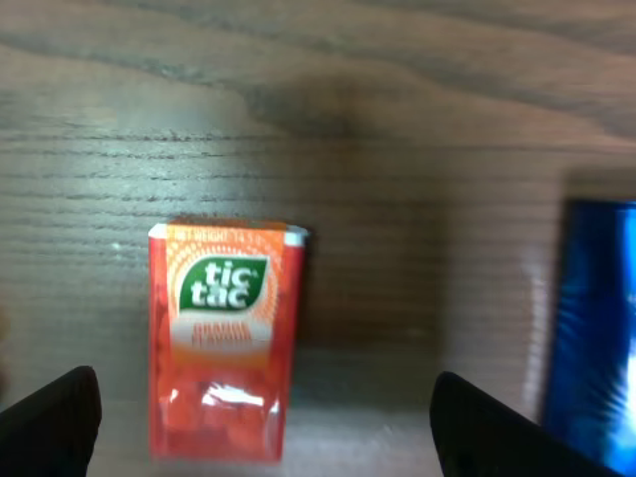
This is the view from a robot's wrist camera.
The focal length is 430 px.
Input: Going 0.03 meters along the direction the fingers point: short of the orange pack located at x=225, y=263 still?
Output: no
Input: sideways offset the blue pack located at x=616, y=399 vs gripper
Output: right 84 millimeters
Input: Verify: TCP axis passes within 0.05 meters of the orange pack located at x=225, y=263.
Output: yes
